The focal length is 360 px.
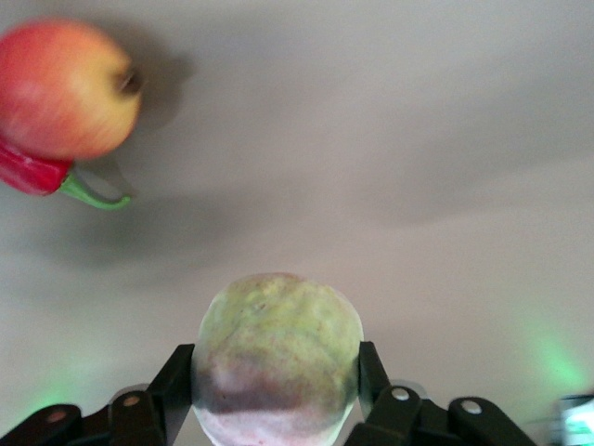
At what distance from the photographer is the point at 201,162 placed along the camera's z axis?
28.1cm

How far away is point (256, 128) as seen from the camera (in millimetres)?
265

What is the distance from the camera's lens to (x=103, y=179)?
29.0 cm

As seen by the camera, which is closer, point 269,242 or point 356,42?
point 356,42

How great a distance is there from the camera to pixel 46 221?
0.315 m

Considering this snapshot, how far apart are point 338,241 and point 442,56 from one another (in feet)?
0.552

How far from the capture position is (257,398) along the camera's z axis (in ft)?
0.398

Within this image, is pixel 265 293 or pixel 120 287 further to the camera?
pixel 120 287

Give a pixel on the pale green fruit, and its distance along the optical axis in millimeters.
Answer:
(277, 358), 123 millimeters

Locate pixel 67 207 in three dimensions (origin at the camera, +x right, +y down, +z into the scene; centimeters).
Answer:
(-20.0, -1.4, 30.6)

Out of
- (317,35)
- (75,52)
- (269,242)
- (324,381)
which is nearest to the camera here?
(324,381)

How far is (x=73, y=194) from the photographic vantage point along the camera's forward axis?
28.9cm

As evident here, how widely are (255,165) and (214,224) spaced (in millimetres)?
71

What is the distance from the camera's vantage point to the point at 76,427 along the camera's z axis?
10.2 cm

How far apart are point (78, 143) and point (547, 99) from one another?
1.025 feet

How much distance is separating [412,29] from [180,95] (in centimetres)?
16.0

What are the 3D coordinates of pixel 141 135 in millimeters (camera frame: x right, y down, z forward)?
(-118, -67, 268)

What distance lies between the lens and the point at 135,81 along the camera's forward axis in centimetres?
21.6
